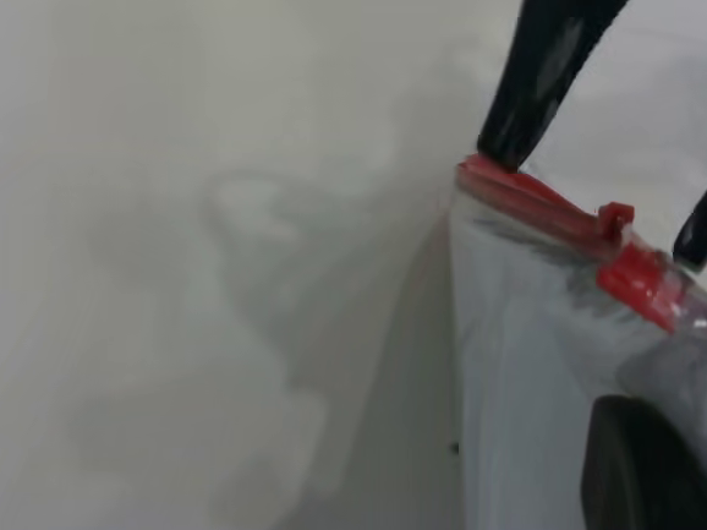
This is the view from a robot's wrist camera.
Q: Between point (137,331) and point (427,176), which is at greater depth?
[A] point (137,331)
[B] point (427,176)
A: B
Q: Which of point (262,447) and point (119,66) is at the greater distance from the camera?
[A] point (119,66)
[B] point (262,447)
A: A
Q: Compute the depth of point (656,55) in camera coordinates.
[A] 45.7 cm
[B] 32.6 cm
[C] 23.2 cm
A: A
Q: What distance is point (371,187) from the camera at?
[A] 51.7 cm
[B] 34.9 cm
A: B
